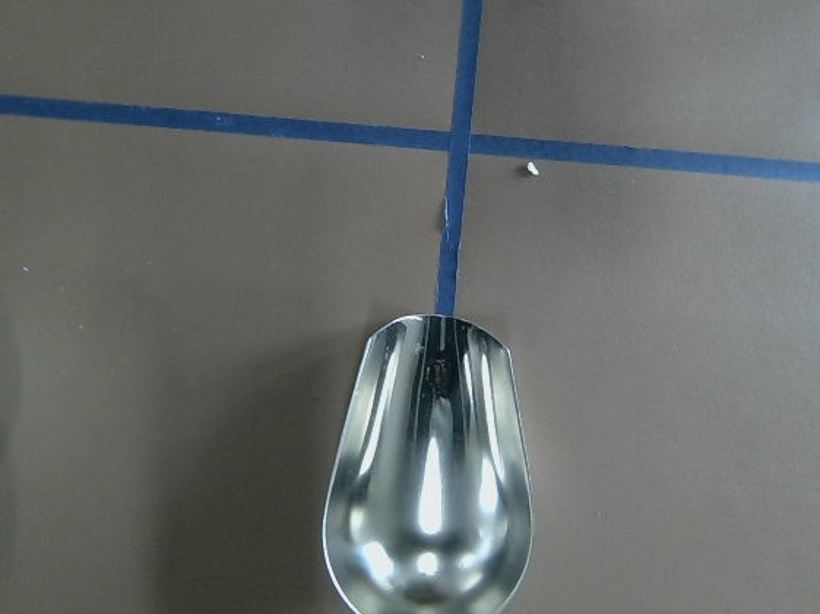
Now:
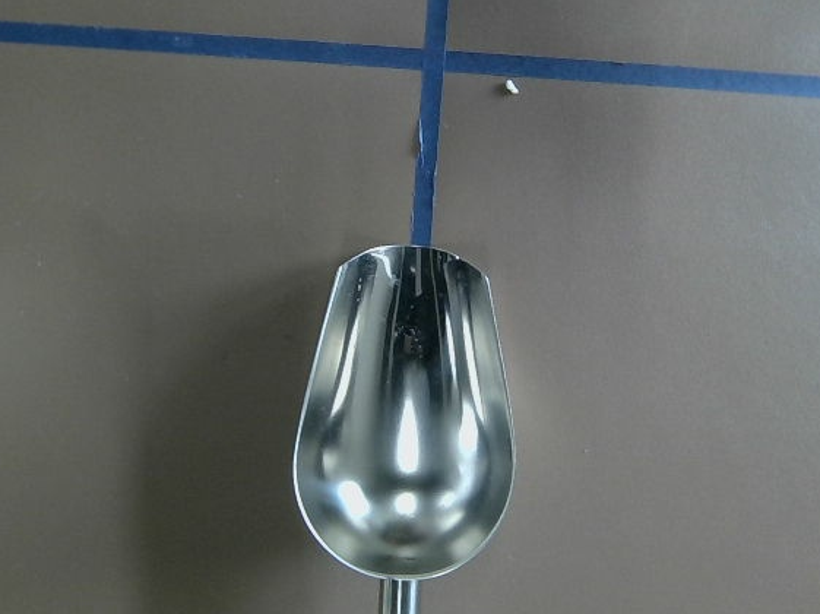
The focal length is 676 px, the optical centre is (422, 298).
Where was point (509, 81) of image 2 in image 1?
[530, 163]
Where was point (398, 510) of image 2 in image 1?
[420, 570]
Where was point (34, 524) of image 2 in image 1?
[68, 575]
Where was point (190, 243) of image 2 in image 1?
[226, 309]
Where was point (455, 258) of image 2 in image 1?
[477, 327]
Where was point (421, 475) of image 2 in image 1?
[443, 536]
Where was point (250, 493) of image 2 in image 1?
[277, 549]
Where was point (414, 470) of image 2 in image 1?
[436, 531]
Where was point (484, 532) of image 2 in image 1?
[503, 594]
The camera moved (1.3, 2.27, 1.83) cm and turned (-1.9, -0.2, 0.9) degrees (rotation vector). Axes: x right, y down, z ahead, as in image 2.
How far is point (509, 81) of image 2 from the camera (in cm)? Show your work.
Match in image 1: (530, 163)
Lens distortion: small
With the camera's turn undone = (530, 163) rotated by (1.9, 0.2, -0.9) degrees = (531, 138)
Parallax in y = 138 - 81 = 57 px
Pixels from centre = 138 - 298 = -160 px
Depth = (focal length × move down - pixels from centre × move ahead) / parallax = (676 × 2.27 - (-160) × 1.83) / 57 = (1534.52 - (-292.8)) / 57 = 1827.32 / 57 = 32.1 cm
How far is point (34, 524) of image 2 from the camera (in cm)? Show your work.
Match in image 1: (68, 575)
Lens distortion: small
With the camera's turn undone = (68, 575) rotated by (1.9, 0.2, -0.9) degrees = (80, 554)
Parallax in x = 80 - 34 = 46 px
Pixels from centre = 80 - 422 = -342 px
Depth = (focal length × move right - pixels from centre × move ahead) / parallax = (676 × 1.3 - (-342) × 1.83) / 46 = (878.8 - (-625.86)) / 46 = 1504.66 / 46 = 32.7 cm
